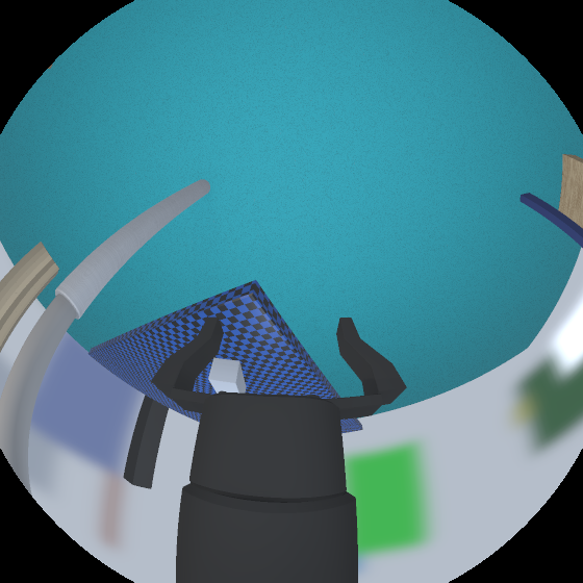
Input: Please tell me whether the spot at [140, 259] or the block near [227, 376] is farther from the camera.
Output: spot at [140, 259]
Input: Which one is more in the foreground, the spot at [317, 295] or the spot at [184, 228]?
Output: spot at [184, 228]
Input: Camera distance of the spot at [237, 389], in meters? Leave out the unit.
Output: 0.339
Input: Is the spot at [436, 339] more distant from the camera than 1.3 m?
Output: Yes
Input: what is distance of the spot at [228, 297] to the camera
(Unit: meters) Leave out the unit.
Output: 0.265
Input: The spot at [355, 381] — depth, in meters? Leave out the unit.
Output: 2.383
Input: how far is the spot at [317, 295] from the spot at [436, 339] in real life
(Unit: meters) Leave out the unit.
Output: 1.556
